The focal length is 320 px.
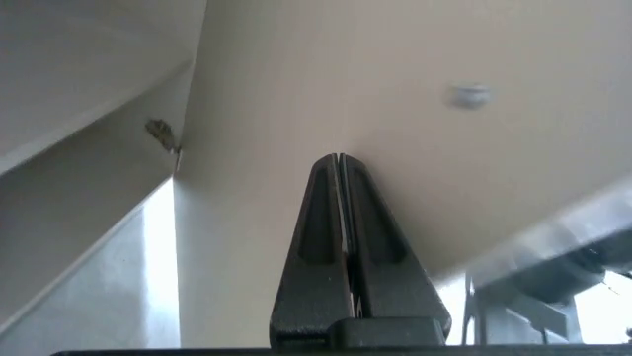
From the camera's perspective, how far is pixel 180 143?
1.563 feet

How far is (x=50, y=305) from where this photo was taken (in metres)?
0.519

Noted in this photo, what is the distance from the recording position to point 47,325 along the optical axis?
0.503m

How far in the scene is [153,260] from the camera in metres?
0.629

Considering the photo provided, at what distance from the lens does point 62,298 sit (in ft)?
1.739

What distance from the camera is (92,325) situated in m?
0.531

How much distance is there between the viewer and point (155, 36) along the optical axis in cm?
39.0

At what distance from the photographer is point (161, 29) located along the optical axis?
1.270 feet

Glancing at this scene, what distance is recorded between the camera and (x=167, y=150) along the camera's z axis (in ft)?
1.627
